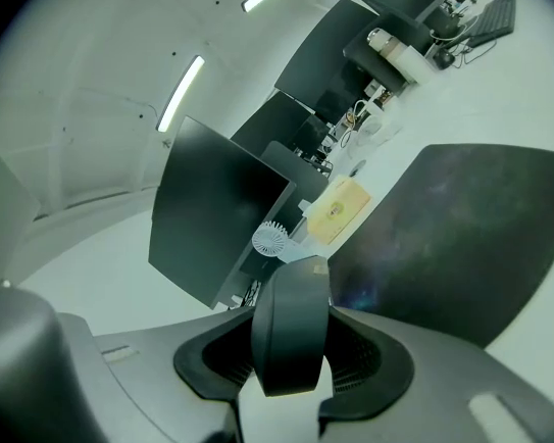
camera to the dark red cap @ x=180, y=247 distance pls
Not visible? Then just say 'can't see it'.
can't see it
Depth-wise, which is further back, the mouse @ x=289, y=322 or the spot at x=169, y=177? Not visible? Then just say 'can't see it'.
the spot at x=169, y=177
